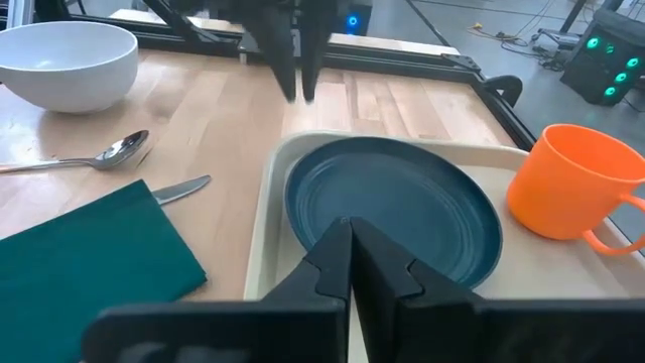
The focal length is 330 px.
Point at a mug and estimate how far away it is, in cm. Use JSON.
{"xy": [581, 174], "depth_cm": 27.6}
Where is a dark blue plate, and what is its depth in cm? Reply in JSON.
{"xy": [373, 177], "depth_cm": 35.0}
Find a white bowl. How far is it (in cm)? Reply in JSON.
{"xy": [68, 59], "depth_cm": 42.1}
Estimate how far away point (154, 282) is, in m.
0.240
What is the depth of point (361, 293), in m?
0.090
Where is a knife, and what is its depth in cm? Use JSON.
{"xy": [171, 193], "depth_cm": 31.7}
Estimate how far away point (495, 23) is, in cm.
379.6
